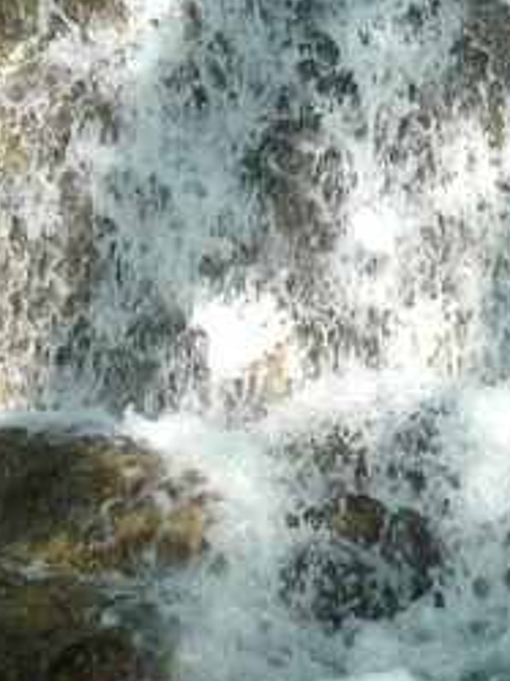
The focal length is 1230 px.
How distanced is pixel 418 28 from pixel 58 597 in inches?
157

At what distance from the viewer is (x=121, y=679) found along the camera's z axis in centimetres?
464

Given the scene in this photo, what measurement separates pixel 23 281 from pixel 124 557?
2060 mm

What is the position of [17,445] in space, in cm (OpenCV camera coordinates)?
(-107, 47, 575)

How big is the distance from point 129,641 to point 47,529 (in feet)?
2.56

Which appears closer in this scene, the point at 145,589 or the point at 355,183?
the point at 145,589

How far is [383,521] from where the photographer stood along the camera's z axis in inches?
212

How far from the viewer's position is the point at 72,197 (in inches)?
272

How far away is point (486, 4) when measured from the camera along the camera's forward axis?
7.06 m

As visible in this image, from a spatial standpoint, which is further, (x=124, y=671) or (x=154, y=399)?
(x=154, y=399)

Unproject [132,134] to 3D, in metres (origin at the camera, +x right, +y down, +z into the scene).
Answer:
(-0.70, -1.18, 7.08)

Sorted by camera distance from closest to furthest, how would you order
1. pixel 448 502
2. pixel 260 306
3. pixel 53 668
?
pixel 53 668 < pixel 448 502 < pixel 260 306

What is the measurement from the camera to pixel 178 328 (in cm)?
660

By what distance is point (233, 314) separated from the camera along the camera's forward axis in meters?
6.60

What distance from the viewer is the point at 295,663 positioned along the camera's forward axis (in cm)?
489

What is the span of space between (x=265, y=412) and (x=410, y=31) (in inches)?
100

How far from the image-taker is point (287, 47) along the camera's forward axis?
288 inches

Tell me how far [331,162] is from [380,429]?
71.2 inches

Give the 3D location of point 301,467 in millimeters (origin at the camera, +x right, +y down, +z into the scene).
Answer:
(214, 571, 5604)

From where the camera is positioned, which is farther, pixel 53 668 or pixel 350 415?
pixel 350 415

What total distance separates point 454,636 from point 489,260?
2125 mm

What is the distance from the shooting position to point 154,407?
6404 mm

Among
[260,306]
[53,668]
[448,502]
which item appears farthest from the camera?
[260,306]
